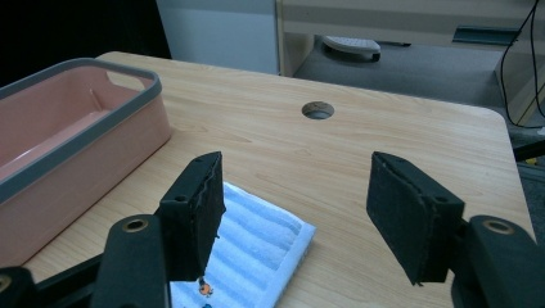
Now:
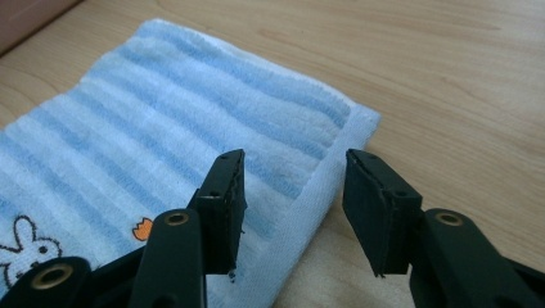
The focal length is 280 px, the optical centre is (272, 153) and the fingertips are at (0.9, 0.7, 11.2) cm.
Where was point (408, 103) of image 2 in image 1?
[336, 217]
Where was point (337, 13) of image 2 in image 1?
[300, 163]
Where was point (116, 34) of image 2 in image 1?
[172, 176]
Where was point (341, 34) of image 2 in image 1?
[302, 176]
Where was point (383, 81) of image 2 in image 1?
[323, 205]
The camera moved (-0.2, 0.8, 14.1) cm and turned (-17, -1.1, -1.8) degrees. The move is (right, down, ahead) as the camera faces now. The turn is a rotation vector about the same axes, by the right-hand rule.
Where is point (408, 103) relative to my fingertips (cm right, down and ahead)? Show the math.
In image 1: (336, 217)
Lens distortion: small
Corrected for the turn = (336, 217) rotated by (17, 1.1, 1.8) degrees = (339, 135)
Shift in x = 339 - 408 = -69 px
Pixels from centre = 339 - 272 = 67 px
Depth = (focal length * move right - pixels from centre * move ahead) / shift = (280 * (-0.2) - 67 * 14.1) / (-69) = (-56 - 944.7) / (-69) = -1000.7 / (-69) = 14.5 cm
Right of the camera = (x - centre x) * depth / focal length = (408 - 272) * 14.5 / 280 = 7.0 cm
Down from the camera = (y - centre y) * depth / focal length = (103 - 153) * 14.5 / 280 = -2.6 cm
From the fingertips = (right, down, depth) - fingertips = (7.0, -2.6, 14.5) - (0.9, 0.7, 11.2) = (6.1, -3.3, 3.3) cm
If I closed now, would that point be between the fingertips? no
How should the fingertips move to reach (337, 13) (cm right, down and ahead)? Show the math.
In image 1: (300, 163)
Lens distortion: small
Corrected for the turn = (300, 163) rotated by (17, 1.1, 1.8) degrees = (308, 79)
Shift in y = 79 - 13 = 66 px
Pixels from centre = 79 - 153 = -74 px
Depth = (focal length * move down - pixels from centre * move ahead) / shift = (280 * 0.8 - (-74) * 14.1) / 66 = (224 - (-1043.4)) / 66 = 1267.4 / 66 = 19.2 cm
Right of the camera = (x - centre x) * depth / focal length = (337 - 272) * 19.2 / 280 = 4.5 cm
Down from the camera = (y - centre y) * depth / focal length = (13 - 153) * 19.2 / 280 = -9.6 cm
From the fingertips = (right, down, depth) - fingertips = (4.5, -9.6, 19.2) - (0.9, 0.7, 11.2) = (3.6, -10.3, 8.0) cm
If I closed now, would that point be between the fingertips? no
